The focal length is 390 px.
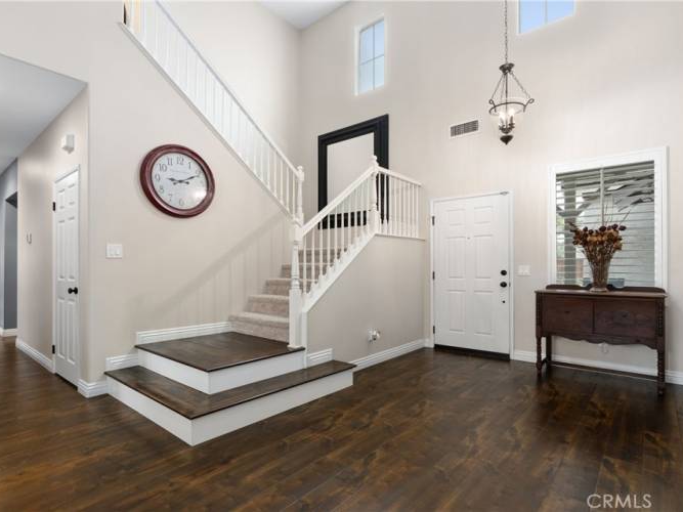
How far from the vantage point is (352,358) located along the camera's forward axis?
4.24 metres

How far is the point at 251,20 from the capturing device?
6193 millimetres

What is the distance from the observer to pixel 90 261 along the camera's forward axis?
10.9 feet

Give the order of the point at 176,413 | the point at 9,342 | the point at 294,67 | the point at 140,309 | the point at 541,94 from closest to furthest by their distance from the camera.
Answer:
1. the point at 176,413
2. the point at 140,309
3. the point at 541,94
4. the point at 9,342
5. the point at 294,67

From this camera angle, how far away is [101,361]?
11.2 feet

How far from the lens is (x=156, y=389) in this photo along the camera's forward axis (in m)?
2.99

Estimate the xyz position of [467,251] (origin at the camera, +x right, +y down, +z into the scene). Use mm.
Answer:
(1644, -61, 5194)

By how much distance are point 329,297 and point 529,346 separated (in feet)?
8.50

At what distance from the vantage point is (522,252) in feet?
15.7

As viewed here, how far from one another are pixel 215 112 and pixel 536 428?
4735mm

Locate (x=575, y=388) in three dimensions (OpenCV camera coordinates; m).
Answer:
(2.20, 1.25, 3.79)

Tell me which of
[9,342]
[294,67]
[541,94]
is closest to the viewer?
[541,94]

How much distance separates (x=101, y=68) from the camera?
341 cm

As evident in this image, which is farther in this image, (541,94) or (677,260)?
(541,94)

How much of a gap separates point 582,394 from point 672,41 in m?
3.56

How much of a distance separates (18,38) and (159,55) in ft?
5.13

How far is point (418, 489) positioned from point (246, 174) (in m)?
3.85

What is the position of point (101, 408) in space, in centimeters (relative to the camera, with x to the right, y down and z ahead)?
(-200, 127, 310)

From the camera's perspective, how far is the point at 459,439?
8.73ft

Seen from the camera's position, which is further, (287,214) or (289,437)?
(287,214)

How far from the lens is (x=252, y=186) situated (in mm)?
4821

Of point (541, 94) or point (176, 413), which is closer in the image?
point (176, 413)

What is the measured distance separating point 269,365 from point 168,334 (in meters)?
1.31
